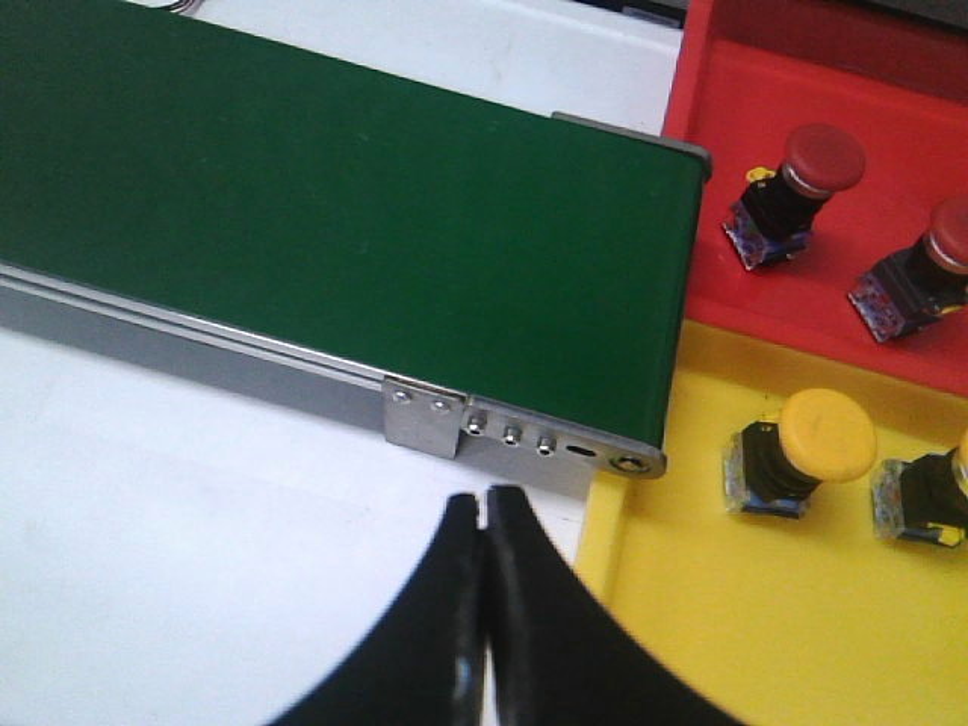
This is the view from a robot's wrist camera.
Which way is the yellow button at (828, 439) from the gripper, left or right?
=> right
Along the gripper frame's vertical axis, how far is the red button at (825, 158) from where the gripper points in centimetres?
=> up: 3.1
Robot, how far forward along the gripper's pointing direction is the red button at (825, 158) from your fingertips in centimetres? Leave out the unit.
=> 25.5
For the fingertips to meet the yellow tray at (811, 620), what sideways, vertical and forward/back shift is required in centimetres?
=> right: 13.9; down: 15.4; forward: 16.5
Left of the end effector or right of it, where's the red button at (825, 158)?
=> right
What forward distance along the tool axis separates the fingertips from the yellow button at (828, 439) in centimetres? Leave out the unit.
=> 15.6
